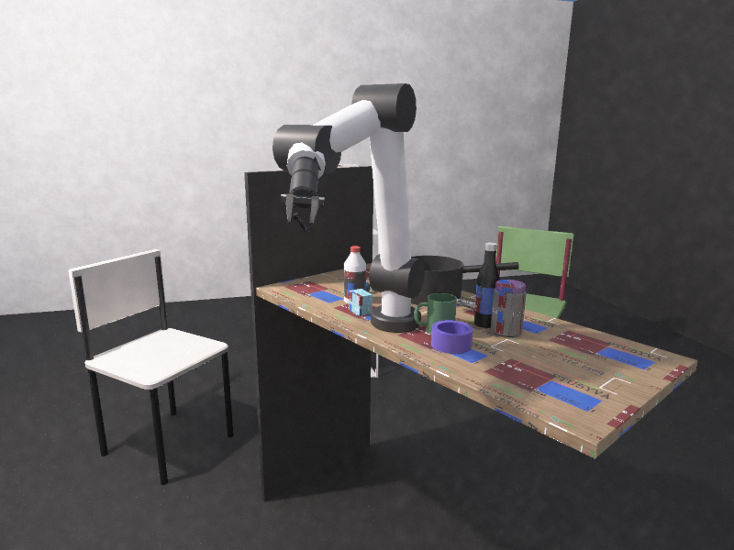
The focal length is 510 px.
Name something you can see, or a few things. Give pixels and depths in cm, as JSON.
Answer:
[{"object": "bottle", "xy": [354, 272], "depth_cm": 154.5}, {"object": "jar", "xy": [508, 308], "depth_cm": 130.7}, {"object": "box", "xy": [360, 302], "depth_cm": 146.0}]

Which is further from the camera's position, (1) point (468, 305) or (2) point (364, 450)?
(2) point (364, 450)

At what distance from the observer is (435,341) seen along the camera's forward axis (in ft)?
4.105

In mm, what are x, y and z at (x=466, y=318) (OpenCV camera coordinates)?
(288, 126, 1464)

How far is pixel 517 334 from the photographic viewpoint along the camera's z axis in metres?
1.330

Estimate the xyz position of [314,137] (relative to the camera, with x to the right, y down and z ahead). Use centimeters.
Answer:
(-11.2, -29.2, 108.0)

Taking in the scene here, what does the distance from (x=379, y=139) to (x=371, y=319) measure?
49.2 centimetres

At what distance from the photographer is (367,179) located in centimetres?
195.3

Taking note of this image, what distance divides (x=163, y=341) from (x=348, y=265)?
1.186 m

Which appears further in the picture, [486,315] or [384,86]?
[486,315]

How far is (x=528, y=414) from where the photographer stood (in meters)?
0.977

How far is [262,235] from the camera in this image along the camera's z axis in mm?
1700

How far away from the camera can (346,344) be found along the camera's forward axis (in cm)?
206.8

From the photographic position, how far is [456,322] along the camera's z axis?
1303 millimetres

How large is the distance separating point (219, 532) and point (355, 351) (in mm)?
826

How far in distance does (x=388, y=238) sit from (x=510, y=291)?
0.340 metres

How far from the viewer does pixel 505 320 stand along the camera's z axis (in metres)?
1.319

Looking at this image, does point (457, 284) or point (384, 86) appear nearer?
point (384, 86)
